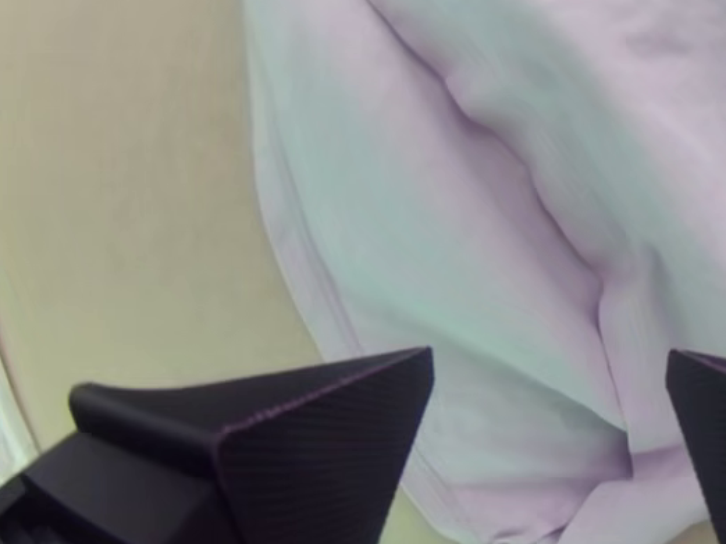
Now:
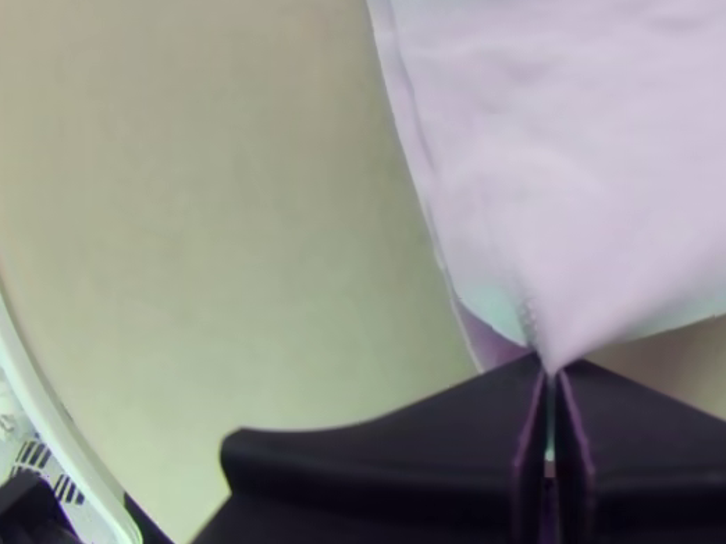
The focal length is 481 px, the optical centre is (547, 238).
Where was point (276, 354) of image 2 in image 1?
out of view
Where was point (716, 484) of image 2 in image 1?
on the gripper
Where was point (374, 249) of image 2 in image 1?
out of view
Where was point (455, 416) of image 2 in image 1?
on the gripper
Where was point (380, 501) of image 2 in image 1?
on the gripper
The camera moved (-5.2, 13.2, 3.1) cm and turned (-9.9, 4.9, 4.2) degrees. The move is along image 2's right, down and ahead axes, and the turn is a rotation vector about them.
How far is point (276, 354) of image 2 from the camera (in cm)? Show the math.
Match in image 1: out of view, so can't triangulate
Depth by eye ~ 18.4 cm
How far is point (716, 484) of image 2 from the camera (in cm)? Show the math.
Match in image 1: it moves with the camera, so can't triangulate
Depth by eye ~ 3.7 cm
